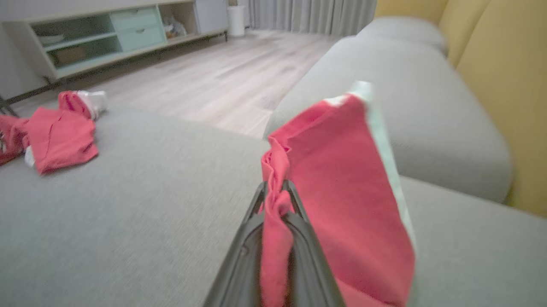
Q1. Which is closer to the camera if you compare the low cabinet at pixel (107, 34) and the point at (56, 221)?
A1. The point at (56, 221)

Q2. What's the distance to the point at (77, 198) from the camera position, in m? No need to be exact.
A2. 0.27 m

Q3. The point at (112, 30) vs the point at (454, 36): is the first one farther from the camera?
A3. Yes

Q4. Could you estimate how far the point at (309, 36) is from the camera, in m? No need to be exact.
A4. 2.96 m

Q5. Does the point at (500, 153) or the point at (456, 196) sit farther from the camera?
A5. The point at (500, 153)

Q6. What's the as-the-crow-flies distance from the point at (112, 30) to the low cabinet at pixel (107, 34), in m? No need to be exact.
A6. 0.05 m

Q7. Straight-line distance, the point at (454, 36) to the point at (500, 153), in m? No need to be exact.
A7. 1.28 m

